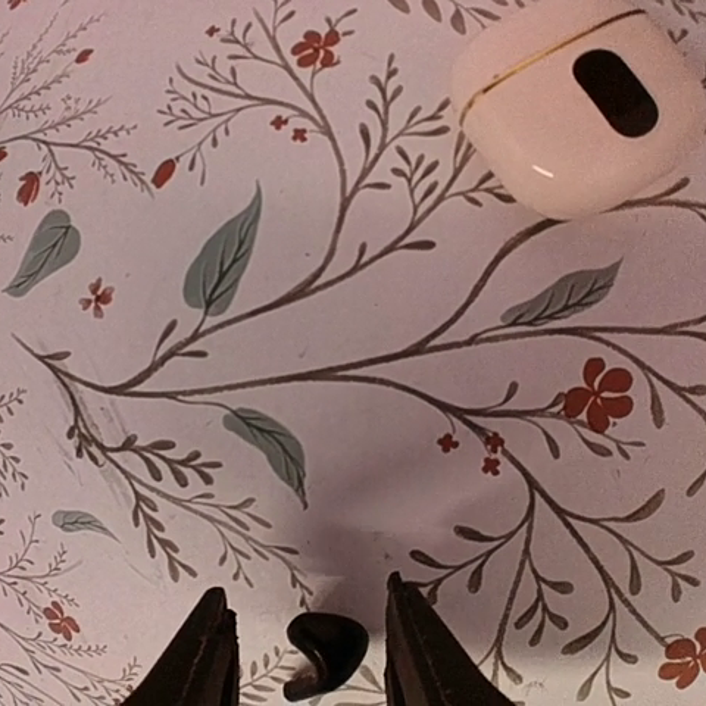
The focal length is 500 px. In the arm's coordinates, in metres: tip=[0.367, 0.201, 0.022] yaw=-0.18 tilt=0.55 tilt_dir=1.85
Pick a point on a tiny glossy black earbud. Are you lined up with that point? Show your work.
Tiny glossy black earbud: pixel (325, 649)
Where the gripper would land: (326, 579)
Gap right in the picture ≈ 0.002 m
Gap up in the picture ≈ -0.013 m
Picture right, in the arm's axes = (cos(yaw), sin(yaw)) = (cos(-0.18), sin(-0.18)) = (0.984, -0.179)
Picture up, in the arm's axes = (-sin(yaw), cos(yaw)) = (0.179, 0.984)
Move = gap right * picture right + gap up * picture up = 0.002 * (0.984, -0.179) + (-0.013) * (0.179, 0.984) = (0.000, -0.013) m
New position = tip + move = (0.367, 0.201) + (0.000, -0.013) = (0.367, 0.188) m
Distance to move = sqrt(0.000^2 + (-0.013)^2) = 0.013 m
Lined up (within 0.02 m)? 0.013 < 0.02, so yes
